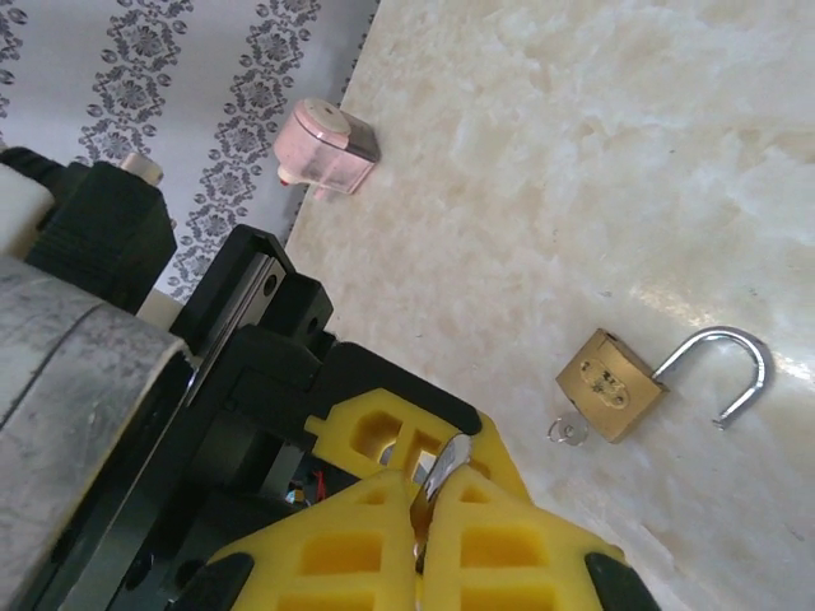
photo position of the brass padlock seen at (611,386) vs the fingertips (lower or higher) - Higher.
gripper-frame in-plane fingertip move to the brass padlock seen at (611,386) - Right: 10 cm and down: 7 cm.
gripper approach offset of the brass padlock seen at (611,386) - 14 cm.
